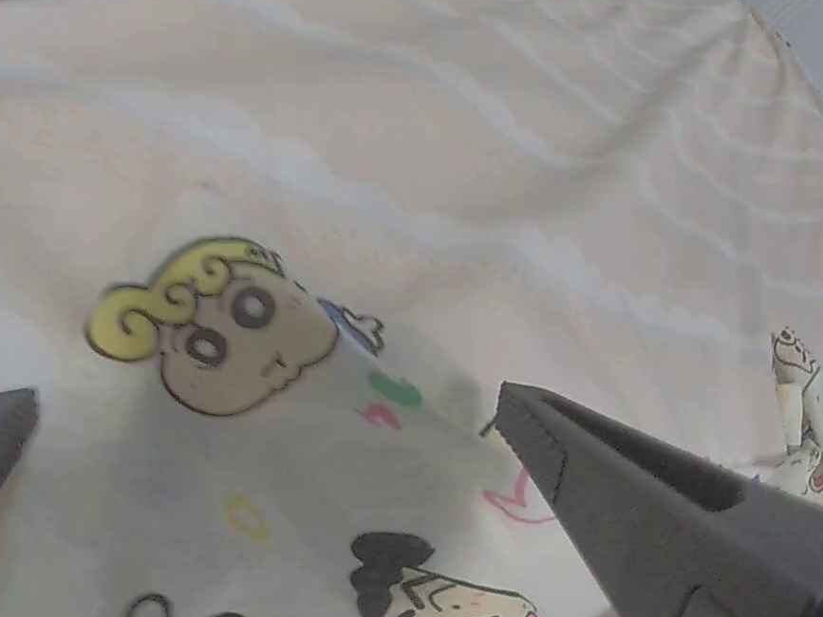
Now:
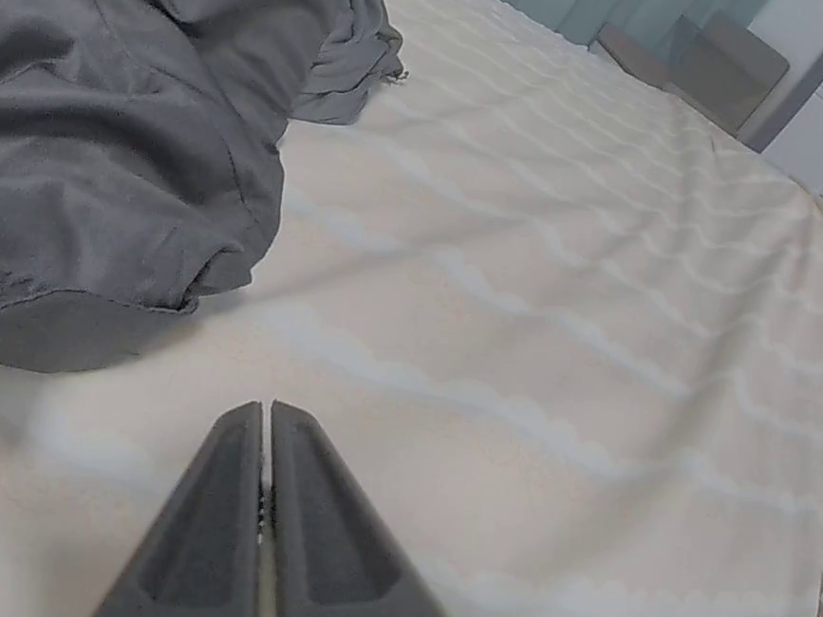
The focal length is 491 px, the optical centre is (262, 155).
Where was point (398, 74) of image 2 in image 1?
out of view
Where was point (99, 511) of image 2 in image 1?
[13, 111]
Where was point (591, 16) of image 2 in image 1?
out of view
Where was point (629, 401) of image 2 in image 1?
[564, 107]
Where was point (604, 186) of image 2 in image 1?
out of view
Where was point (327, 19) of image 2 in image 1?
out of view
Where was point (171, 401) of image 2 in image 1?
[91, 25]
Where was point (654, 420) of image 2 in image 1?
[590, 128]
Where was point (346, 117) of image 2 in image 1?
out of view
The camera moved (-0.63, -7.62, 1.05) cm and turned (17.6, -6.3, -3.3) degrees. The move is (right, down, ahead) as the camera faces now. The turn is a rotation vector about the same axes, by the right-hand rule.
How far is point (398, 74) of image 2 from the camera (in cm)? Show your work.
Match in image 1: out of view, so can't triangulate
Estimated depth ≈ 38.2 cm
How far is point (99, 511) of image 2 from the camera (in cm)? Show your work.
Match in image 1: (13, 111)
Lens distortion: too large to triangulate
Estimated depth ≈ 11.5 cm
